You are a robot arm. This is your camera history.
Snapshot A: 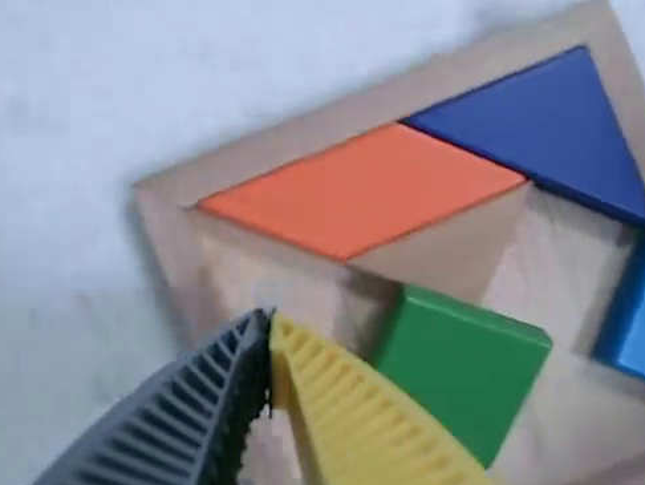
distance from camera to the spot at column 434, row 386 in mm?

138 millimeters

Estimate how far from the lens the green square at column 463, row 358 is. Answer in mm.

136 millimeters

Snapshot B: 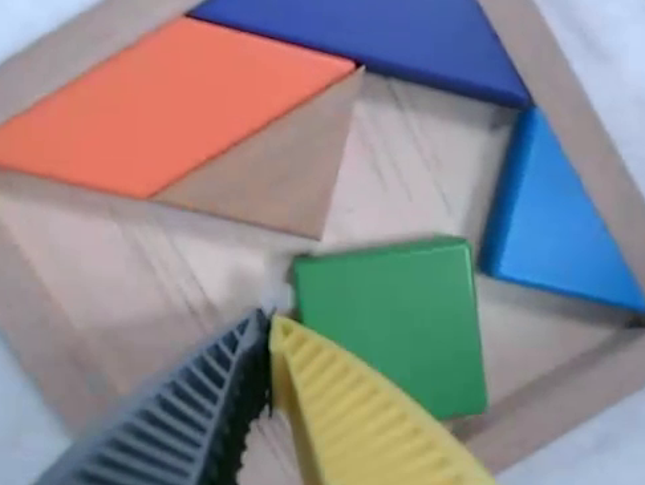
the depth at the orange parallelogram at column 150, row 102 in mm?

110 millimeters

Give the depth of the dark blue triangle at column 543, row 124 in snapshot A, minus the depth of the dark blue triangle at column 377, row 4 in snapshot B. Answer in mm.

29 millimeters

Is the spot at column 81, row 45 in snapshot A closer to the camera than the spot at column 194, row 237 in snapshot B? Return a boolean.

false

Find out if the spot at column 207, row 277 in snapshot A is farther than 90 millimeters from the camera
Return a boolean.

true

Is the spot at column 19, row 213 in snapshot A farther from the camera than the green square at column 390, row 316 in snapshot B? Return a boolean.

true

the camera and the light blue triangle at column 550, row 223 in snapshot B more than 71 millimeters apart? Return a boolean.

true

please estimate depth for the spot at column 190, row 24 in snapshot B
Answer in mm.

109 millimeters

